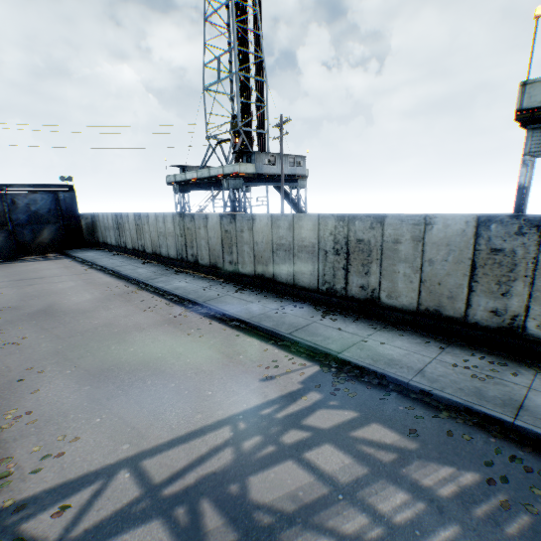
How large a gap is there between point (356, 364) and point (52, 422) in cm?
685

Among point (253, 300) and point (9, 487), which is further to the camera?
point (253, 300)

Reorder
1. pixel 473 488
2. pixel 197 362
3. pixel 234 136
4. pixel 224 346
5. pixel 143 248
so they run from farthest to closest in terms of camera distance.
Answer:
pixel 234 136 > pixel 143 248 > pixel 224 346 > pixel 197 362 > pixel 473 488

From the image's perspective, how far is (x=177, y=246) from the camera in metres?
19.7

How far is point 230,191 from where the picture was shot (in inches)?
1130

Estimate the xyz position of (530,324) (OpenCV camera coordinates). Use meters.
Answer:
(6.19, 1.30, 7.78)

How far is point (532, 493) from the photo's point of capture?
4.53 metres

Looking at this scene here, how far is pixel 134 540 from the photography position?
3880mm

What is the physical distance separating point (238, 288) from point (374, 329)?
6936 mm

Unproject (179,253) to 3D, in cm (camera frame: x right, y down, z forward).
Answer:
(-572, -101, 1966)

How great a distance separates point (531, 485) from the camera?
4.66 meters

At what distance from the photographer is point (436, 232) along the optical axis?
29.4 feet

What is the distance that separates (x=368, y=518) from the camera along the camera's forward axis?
13.7ft

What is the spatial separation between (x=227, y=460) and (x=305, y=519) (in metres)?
1.57

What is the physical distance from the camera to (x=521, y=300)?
7.84m

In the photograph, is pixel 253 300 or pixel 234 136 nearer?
pixel 253 300

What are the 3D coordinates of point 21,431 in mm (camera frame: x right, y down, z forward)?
(-4892, 3162, 5889)

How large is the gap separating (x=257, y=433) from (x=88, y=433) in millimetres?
3250

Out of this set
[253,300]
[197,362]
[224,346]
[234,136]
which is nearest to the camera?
[197,362]

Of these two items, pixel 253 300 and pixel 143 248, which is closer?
pixel 253 300

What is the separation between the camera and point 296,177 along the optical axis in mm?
32548

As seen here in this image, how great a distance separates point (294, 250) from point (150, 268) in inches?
452

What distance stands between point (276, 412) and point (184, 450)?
1.92 m
